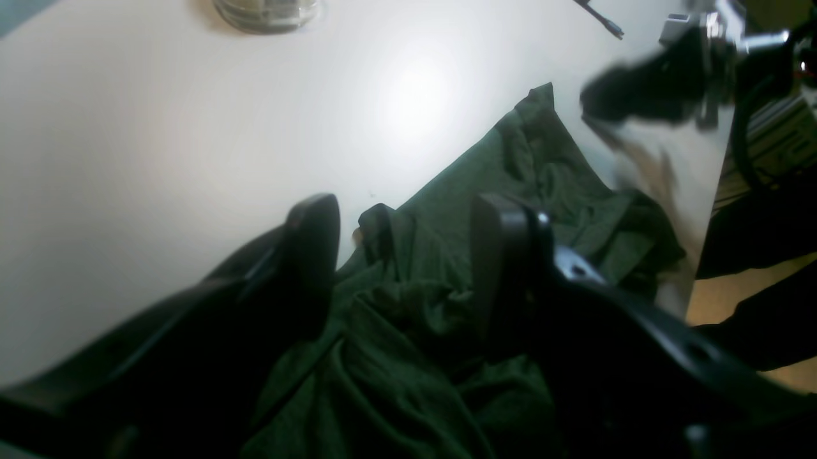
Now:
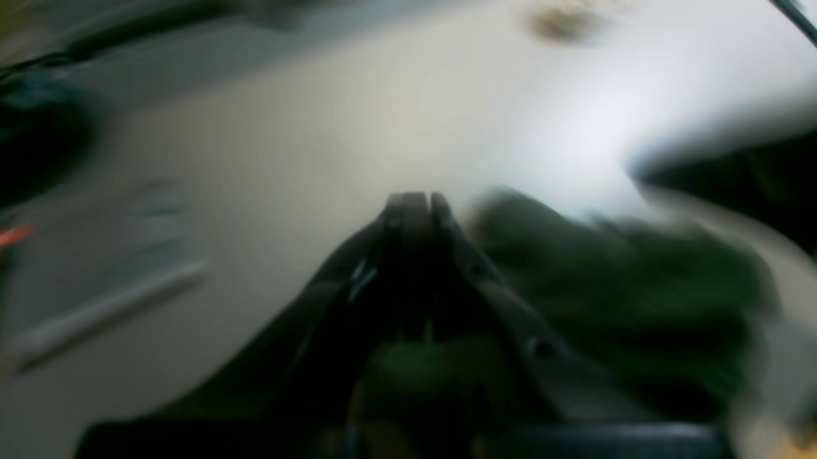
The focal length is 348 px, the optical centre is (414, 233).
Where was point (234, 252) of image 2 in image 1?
out of view
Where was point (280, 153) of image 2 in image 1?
out of view
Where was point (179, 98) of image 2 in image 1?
out of view
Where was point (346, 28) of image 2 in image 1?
out of view
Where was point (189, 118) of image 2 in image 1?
out of view
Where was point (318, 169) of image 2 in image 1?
out of view
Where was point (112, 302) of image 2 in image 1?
out of view
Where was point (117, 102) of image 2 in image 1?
out of view
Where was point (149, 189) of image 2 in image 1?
out of view
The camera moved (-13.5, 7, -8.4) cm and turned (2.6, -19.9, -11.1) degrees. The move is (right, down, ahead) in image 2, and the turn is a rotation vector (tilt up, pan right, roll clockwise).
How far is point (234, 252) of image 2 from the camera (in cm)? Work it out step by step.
Same point in image 1: out of view, so can't triangulate
Depth by eye: about 27.1 cm
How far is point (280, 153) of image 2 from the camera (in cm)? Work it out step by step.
Same point in image 1: out of view, so can't triangulate
Depth by eye: about 31.5 cm
